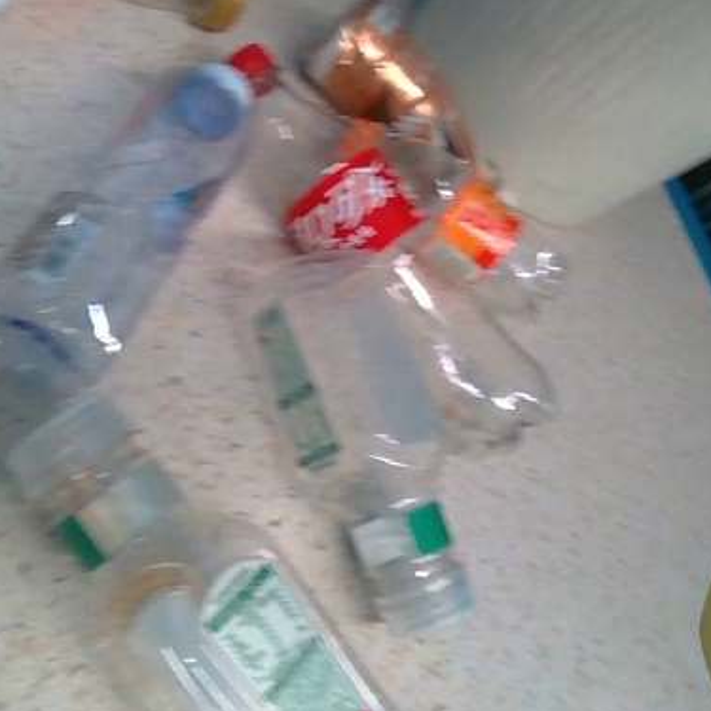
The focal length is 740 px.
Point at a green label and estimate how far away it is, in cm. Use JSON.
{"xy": [255, 613], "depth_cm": 22.9}
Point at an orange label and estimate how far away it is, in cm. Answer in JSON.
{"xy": [482, 228], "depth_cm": 41.6}
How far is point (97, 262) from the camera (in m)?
0.257
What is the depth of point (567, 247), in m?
0.569
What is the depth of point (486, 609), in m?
0.364
